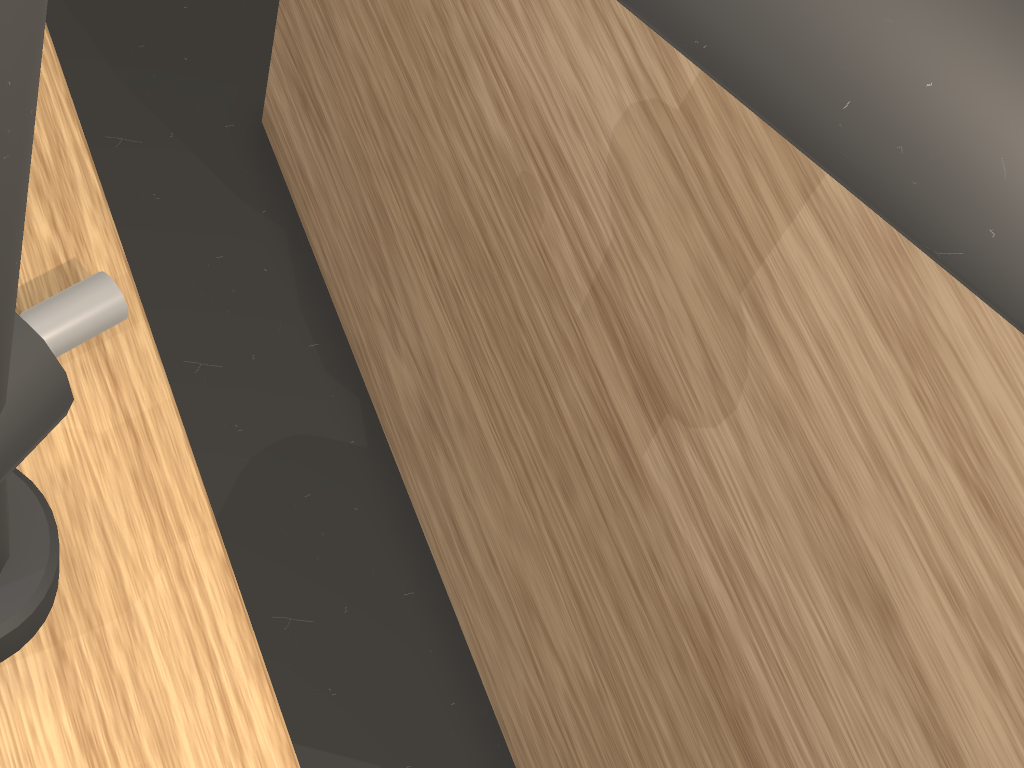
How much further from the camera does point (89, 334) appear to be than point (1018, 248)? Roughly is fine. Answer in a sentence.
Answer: Depth difference is 56cm.
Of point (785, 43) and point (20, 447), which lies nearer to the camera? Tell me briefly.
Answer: point (785, 43)
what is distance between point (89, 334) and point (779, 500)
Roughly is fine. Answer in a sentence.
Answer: My estimate is 37cm.
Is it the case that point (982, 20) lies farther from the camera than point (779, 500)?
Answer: No.
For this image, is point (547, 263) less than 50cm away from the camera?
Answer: No.
